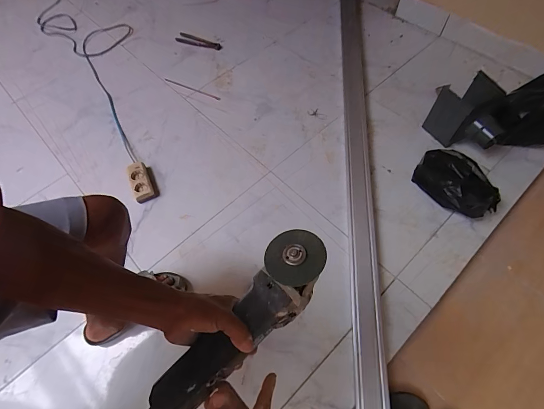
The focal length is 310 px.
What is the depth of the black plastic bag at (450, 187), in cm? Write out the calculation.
Opposite edges: (420, 160), (496, 210)
True size ≈ 27.0 cm
Size in pixels = sqrt((496 - 420)^2 + (210 - 160)^2) = 91 px
Distance = focal length * true size / size in pixels = 310 * 27.0 / 91 = 92.0 cm
